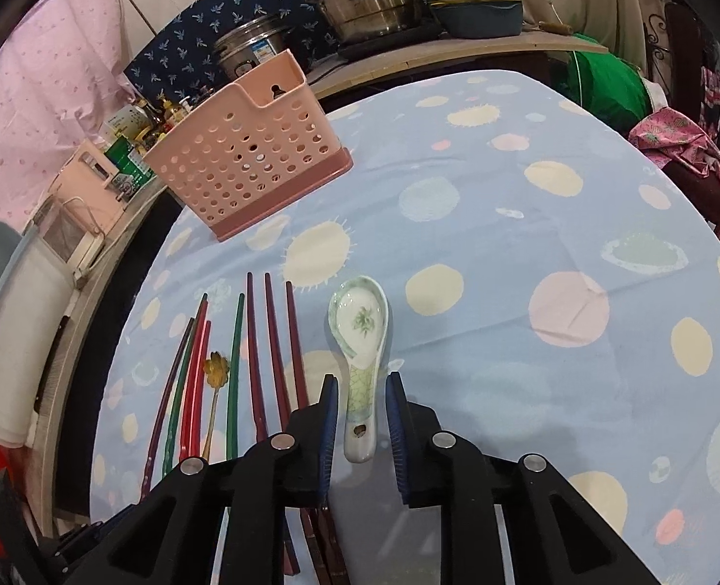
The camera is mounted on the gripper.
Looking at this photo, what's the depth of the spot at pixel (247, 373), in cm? Close to 19.8 cm.
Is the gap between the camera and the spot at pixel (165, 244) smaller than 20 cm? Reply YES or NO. NO
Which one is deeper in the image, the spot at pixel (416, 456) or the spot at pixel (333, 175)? The spot at pixel (333, 175), I'd say.
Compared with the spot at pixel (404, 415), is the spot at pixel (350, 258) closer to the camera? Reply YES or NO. NO
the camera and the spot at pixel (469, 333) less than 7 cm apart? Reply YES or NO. NO
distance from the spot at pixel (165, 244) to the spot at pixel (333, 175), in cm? Roughly 35.3 cm in a straight line.
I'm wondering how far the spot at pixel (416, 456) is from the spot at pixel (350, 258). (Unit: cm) That's roughly 16.2 cm.
